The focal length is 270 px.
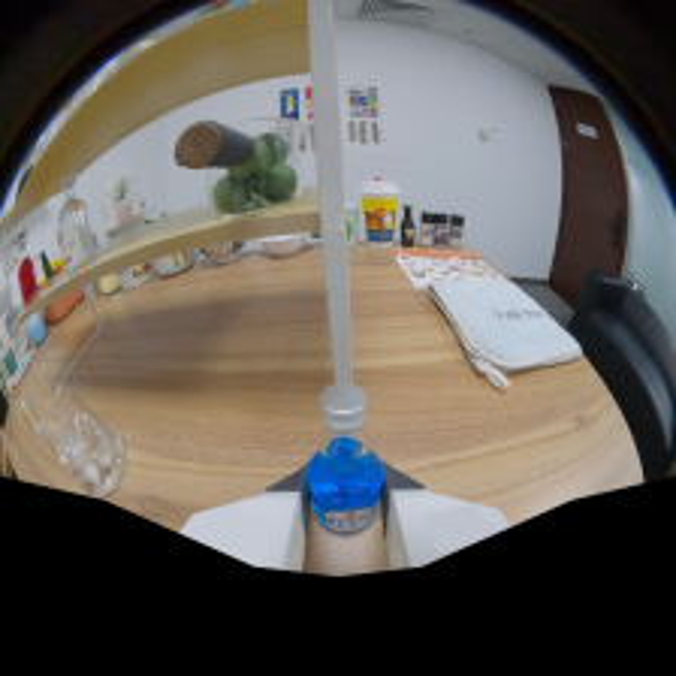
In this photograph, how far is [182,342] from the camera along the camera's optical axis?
1.015ft

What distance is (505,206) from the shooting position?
5.605ft

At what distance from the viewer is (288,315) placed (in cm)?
34.7

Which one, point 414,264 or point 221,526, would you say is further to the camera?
point 414,264

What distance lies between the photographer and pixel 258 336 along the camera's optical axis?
311 millimetres

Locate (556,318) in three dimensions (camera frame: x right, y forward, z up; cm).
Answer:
(187.8, 166.7, 18.5)

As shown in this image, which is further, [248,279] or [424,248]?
[424,248]

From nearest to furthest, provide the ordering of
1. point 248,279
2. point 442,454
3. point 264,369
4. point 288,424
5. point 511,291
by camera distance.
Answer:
point 442,454 → point 288,424 → point 264,369 → point 511,291 → point 248,279

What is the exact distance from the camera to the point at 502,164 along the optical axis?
1.473 m

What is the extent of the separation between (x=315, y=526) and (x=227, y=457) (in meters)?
0.089

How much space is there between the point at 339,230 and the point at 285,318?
23.7 cm

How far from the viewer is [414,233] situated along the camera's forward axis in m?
0.544

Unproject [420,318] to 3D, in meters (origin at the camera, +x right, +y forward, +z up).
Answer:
(0.105, 0.324, 0.027)

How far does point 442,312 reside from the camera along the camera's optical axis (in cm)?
33.4

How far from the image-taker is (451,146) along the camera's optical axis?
143.7cm

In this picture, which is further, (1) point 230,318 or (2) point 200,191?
(2) point 200,191

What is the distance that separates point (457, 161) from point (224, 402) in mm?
2174

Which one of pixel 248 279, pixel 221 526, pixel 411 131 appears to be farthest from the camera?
pixel 411 131

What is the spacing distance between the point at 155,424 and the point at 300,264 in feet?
1.281

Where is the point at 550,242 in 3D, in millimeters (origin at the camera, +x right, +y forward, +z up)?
(2182, 1878, 997)

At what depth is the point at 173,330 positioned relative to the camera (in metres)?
0.335

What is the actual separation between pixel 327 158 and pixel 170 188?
223.6cm

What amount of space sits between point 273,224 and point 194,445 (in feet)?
0.609
